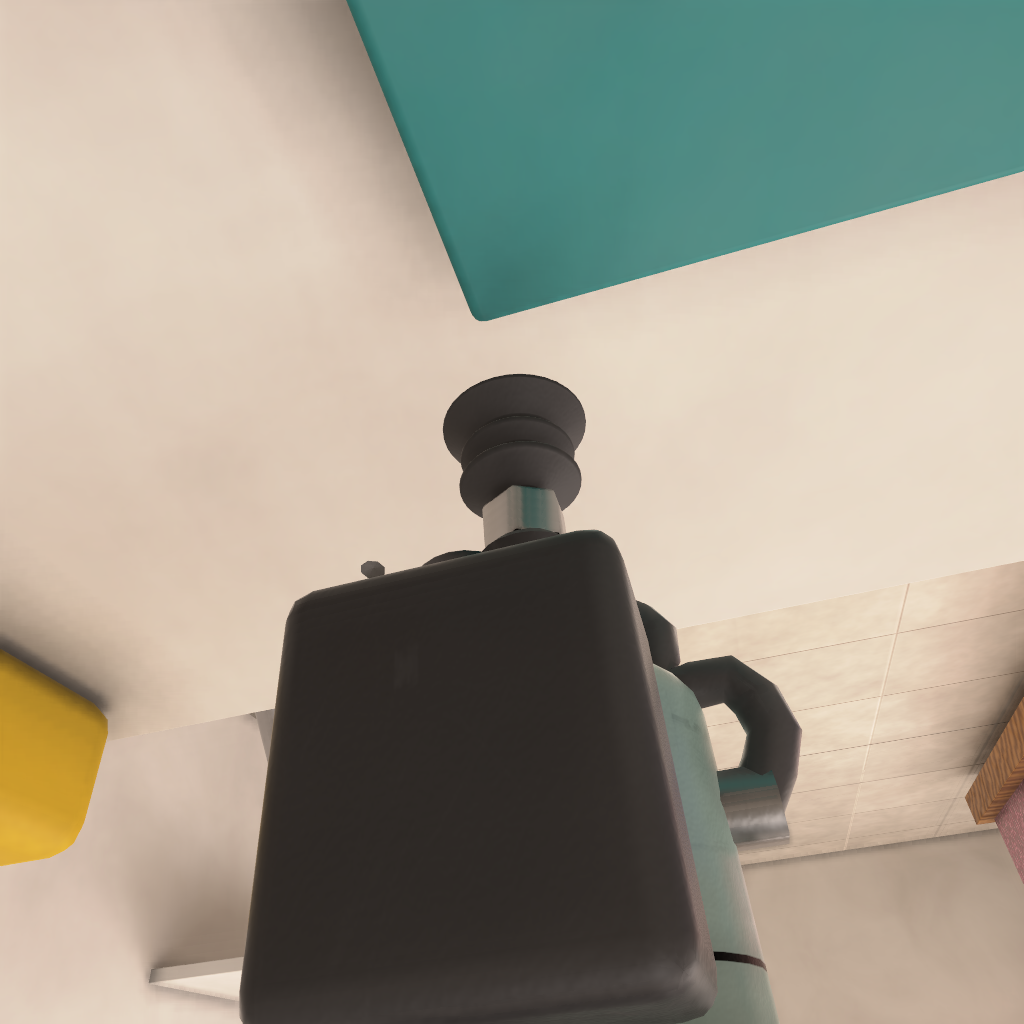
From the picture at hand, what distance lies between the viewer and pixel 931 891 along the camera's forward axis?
3.477 meters

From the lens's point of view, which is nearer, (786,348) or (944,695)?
(786,348)

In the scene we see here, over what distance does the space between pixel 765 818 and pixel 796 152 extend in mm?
100

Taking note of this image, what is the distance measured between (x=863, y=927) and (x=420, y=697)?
13.738 feet

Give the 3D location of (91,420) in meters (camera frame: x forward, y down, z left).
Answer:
(0.196, -0.023, 0.107)

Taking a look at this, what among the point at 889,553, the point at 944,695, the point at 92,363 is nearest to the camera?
the point at 92,363

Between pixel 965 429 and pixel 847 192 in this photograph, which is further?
pixel 965 429

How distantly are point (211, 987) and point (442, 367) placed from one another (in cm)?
185.2

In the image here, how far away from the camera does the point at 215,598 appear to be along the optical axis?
26.2 centimetres

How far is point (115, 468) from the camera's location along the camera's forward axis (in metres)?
0.210

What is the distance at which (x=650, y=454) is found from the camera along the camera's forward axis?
0.221 m

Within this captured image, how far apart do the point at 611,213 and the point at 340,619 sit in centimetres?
9.1

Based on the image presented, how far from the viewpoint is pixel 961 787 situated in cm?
303.6

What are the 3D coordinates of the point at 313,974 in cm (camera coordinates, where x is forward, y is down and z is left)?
(5.1, 3.1, 1.3)

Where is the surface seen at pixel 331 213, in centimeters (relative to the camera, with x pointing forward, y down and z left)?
(15.7, -6.1, 3.7)

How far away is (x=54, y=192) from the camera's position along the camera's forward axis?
5.90 inches

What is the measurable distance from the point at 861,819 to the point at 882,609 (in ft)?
6.086

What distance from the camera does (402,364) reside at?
0.189 meters

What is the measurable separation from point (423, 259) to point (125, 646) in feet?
0.648

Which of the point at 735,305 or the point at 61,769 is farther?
the point at 61,769

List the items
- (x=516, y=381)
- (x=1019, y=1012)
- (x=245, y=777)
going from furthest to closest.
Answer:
(x=1019, y=1012)
(x=245, y=777)
(x=516, y=381)

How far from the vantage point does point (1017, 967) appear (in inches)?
127.53

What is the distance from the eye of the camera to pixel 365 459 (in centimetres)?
21.4
